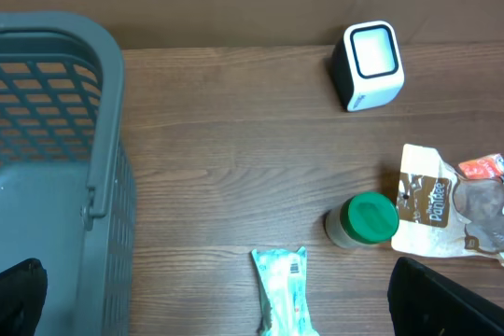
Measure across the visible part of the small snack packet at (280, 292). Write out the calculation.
Physical size ≈ 6.3 cm
Edges: (259, 295), (306, 290)
Size in the image = √((306 − 259)² + (295 − 290)²) = 47 px
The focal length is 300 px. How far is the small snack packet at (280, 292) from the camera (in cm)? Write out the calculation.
Depth = focal length × physical size / size in the image = 300 × 6.3 / 47 = 40.2 cm
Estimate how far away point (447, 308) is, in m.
0.068
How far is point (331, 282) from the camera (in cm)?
43.9
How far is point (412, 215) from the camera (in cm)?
44.2
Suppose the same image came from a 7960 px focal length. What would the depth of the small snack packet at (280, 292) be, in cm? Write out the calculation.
Depth = focal length × physical size / size in the image = 7960 × 6.3 / 47 = 1067.0 cm
